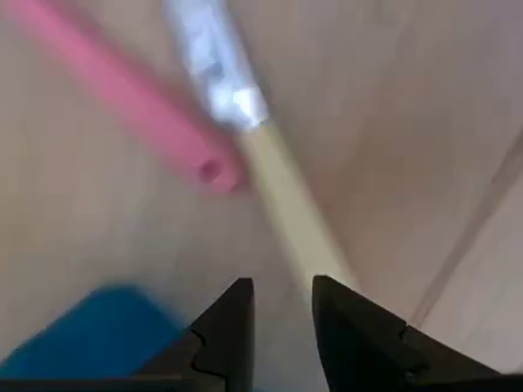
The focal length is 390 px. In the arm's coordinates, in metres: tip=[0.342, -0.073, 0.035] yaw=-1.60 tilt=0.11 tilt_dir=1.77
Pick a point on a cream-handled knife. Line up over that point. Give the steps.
Cream-handled knife: at (294, 215)
Going straight down, the gripper lands at: (282, 232)
Gap right in the picture ≈ 0.005 m
Gap up in the picture ≈ 0.006 m
Picture right, in the arm's axes = (cos(yaw), sin(yaw)) = (cos(-1.60), sin(-1.60)) = (-0.029, -1.000)
Picture up, in the arm's axes = (-sin(yaw), cos(yaw)) = (1.000, -0.029)
Move = gap right * picture right + gap up * picture up = 0.005 * (-0.029, -1.000) + 0.006 * (1.000, -0.029) = (0.006, -0.005) m
Goal = tip + move = (0.342, -0.073) + (0.006, -0.005) = (0.348, -0.078) m
Length of the move = sqrt(0.006^2 + (-0.005)^2) = 0.008 m
Lined up to begin with (within 0.02 m)? 0.008 < 0.02, so yes
